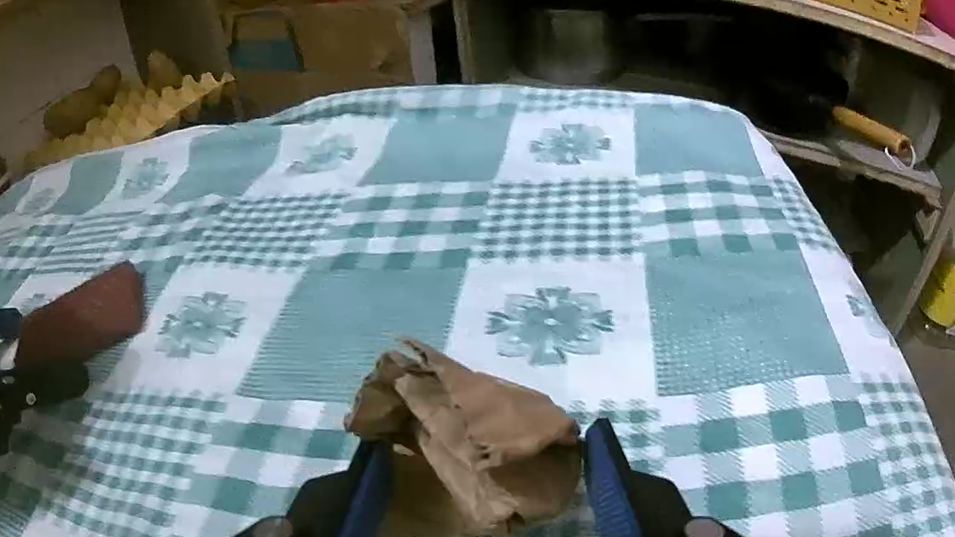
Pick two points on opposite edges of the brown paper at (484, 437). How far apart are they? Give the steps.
Physical size ≈ 4.7 cm
Endpoints: (376, 440), (578, 435)
Size in pixels = √((578 - 376)² + (440 - 435)²) = 202 px
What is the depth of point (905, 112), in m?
0.52
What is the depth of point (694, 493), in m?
0.15
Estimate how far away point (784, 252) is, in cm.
22.2
